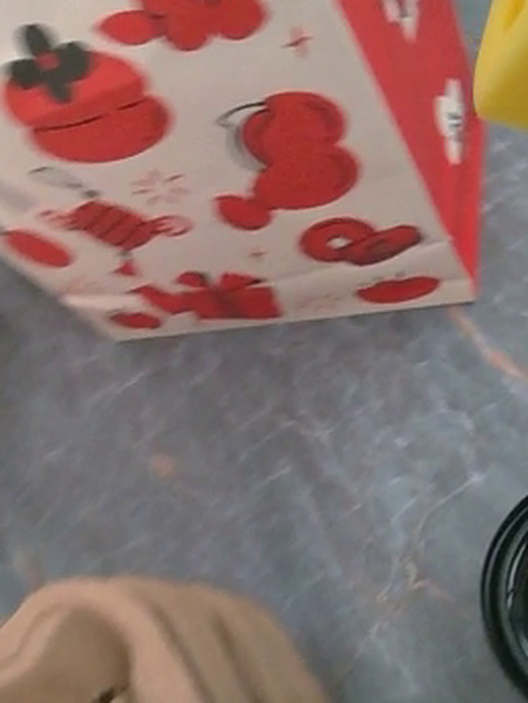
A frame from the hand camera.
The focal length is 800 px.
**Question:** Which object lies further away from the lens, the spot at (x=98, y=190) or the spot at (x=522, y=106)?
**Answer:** the spot at (x=98, y=190)

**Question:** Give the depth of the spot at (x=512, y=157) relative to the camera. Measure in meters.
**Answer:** around 0.422 metres

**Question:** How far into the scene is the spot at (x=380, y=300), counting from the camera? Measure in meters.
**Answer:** around 0.404 metres

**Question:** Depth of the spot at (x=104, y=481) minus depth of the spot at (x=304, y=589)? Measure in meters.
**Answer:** around 0.078 metres

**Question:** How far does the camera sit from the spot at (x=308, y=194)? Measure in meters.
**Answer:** around 0.326 metres

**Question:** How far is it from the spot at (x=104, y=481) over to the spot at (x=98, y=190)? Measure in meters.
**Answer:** around 0.176 metres

